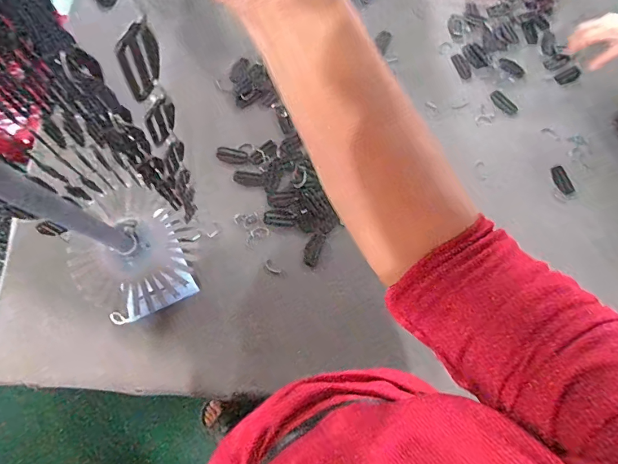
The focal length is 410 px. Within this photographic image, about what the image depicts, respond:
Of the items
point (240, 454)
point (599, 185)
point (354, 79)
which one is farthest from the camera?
point (599, 185)

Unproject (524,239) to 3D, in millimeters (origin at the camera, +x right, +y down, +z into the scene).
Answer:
(446, 13, 888)

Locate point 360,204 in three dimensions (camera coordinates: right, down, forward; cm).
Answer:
(3.1, -1.7, 25.4)

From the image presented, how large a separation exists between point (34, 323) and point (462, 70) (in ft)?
3.226

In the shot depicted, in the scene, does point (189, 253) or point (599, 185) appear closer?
point (189, 253)

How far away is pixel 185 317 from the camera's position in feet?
2.376

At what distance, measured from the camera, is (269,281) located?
73.9 cm

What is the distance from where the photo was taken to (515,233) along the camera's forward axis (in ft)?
2.938

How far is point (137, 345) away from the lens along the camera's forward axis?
0.708 metres

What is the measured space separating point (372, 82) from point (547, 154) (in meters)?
0.799

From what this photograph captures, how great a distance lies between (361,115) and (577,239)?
812mm

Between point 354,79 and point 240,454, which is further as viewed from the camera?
point 240,454

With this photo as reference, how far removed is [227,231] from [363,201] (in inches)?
20.79

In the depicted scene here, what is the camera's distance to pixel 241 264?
737 millimetres

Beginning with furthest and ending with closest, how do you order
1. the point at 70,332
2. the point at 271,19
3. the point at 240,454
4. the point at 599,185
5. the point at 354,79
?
the point at 599,185 → the point at 70,332 → the point at 240,454 → the point at 354,79 → the point at 271,19

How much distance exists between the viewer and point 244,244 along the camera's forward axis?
74.5 centimetres

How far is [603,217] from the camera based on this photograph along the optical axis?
0.845 metres

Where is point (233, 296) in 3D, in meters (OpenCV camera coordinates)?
(-0.137, 0.116, 0.729)

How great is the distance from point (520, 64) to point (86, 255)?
95.0 cm

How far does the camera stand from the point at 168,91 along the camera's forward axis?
70.8 cm

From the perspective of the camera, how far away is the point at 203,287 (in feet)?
2.378

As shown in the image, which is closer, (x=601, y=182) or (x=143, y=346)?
(x=143, y=346)

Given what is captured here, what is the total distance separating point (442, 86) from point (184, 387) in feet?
2.537
